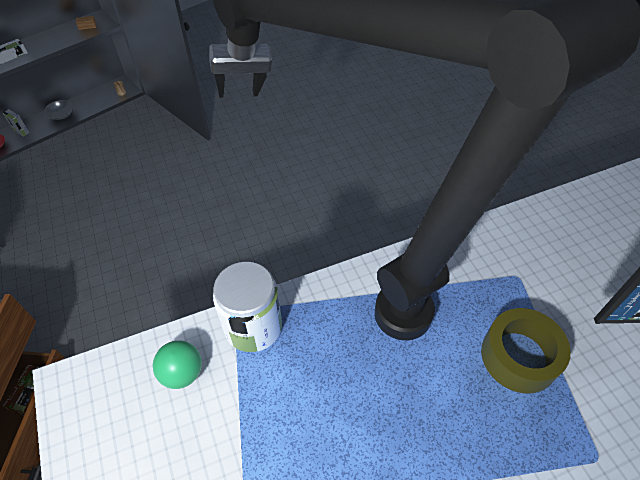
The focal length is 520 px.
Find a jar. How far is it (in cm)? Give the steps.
Location: (248, 306)
Edges: (219, 316), (278, 296)
Span in pixels = sqrt((278 - 219)^2 + (316 - 296)^2) = 62 px
Actual span: about 8.3 cm
Distance = focal length * actual span / span in pixels = 520 * 8.3 / 62 = 69.6 cm
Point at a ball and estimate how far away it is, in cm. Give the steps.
Location: (177, 364)
Edges: (153, 364), (201, 364)
Span in pixels = 201 - 153 = 48 px
Actual span: about 6.3 cm
Distance = focal length * actual span / span in pixels = 520 * 6.3 / 48 = 68.2 cm
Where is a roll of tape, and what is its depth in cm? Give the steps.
Location: (536, 332)
Edges: (495, 379), (553, 321)
Span in pixels = sqrt((553 - 495)^2 + (379 - 321)^2) = 82 px
Actual span: about 11.9 cm
Distance = focal length * actual span / span in pixels = 520 * 11.9 / 82 = 75.5 cm
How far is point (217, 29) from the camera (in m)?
2.563
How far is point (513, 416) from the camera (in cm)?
71.0
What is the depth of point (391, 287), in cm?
69.9
